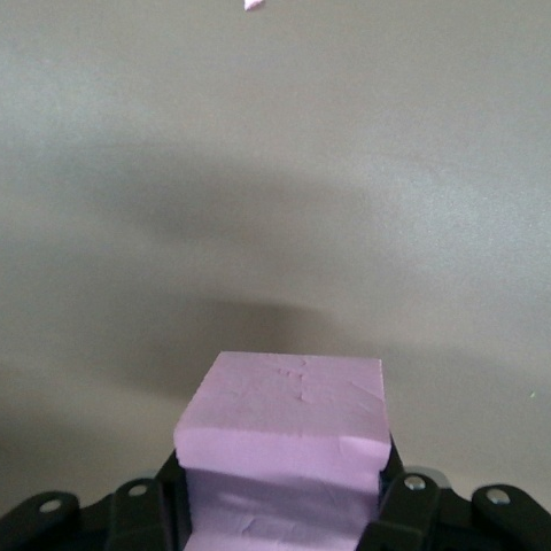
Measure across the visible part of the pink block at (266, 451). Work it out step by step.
Physical span ≈ 5.8 cm
Endpoints: (177, 451), (388, 451)
Apparent span = 388 - 177 = 211 px
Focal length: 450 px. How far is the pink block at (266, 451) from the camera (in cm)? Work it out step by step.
Distance from the camera = focal length · physical span / apparent span = 450 · 5.8 / 211 = 12.4 cm
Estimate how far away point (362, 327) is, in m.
0.26
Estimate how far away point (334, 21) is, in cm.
23.0
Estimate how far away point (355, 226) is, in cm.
24.8
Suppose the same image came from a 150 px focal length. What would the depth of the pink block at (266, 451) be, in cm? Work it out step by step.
Distance from the camera = focal length · physical span / apparent span = 150 · 5.8 / 211 = 4.1 cm
